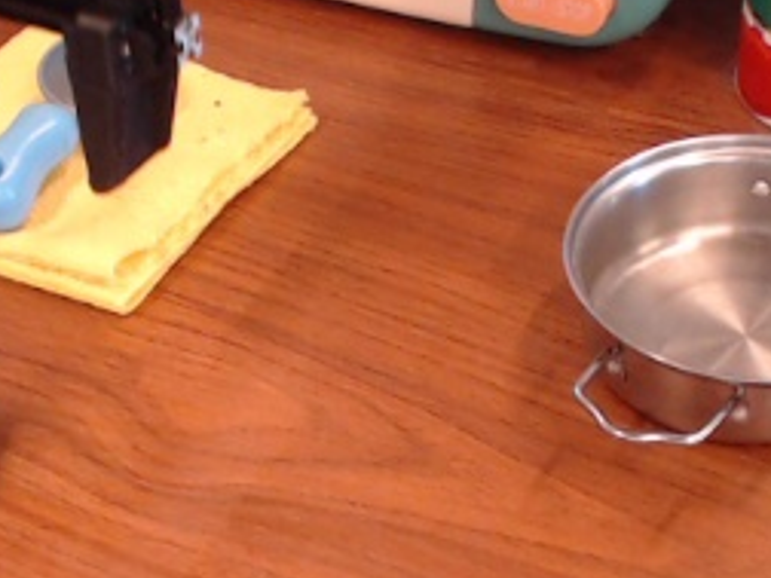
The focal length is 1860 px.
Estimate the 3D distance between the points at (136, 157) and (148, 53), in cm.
3.5
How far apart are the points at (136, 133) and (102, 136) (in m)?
0.014
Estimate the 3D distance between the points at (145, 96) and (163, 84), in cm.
0.6
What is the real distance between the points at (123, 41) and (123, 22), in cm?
0.4
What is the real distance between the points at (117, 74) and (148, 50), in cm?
1.0
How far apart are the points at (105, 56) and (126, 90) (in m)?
0.010
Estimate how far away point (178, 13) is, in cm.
43.4
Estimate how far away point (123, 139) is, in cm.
45.1
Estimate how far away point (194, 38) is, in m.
0.440
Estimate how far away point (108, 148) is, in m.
0.454
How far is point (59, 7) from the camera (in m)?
0.445
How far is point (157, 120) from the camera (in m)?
0.471
